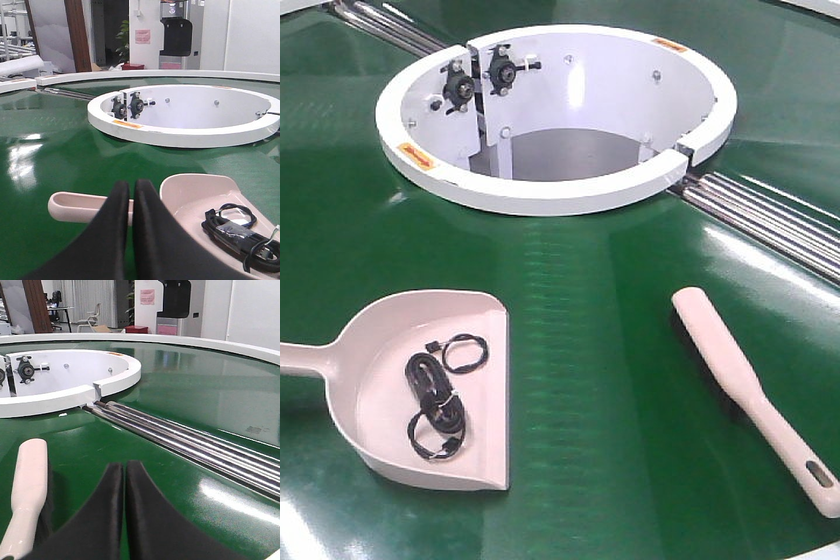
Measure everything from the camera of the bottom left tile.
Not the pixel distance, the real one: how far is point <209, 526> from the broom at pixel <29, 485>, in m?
That's roughly 0.207 m.
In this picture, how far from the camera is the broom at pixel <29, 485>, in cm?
Roughly 30.8 cm from the viewpoint.
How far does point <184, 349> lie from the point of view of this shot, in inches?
Roughly 53.1 in from the viewpoint.
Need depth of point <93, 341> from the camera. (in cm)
It's roughly 165.0 cm from the lens.
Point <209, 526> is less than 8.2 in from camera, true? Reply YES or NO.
NO
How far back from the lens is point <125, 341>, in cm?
Its depth is about 162.6 cm.
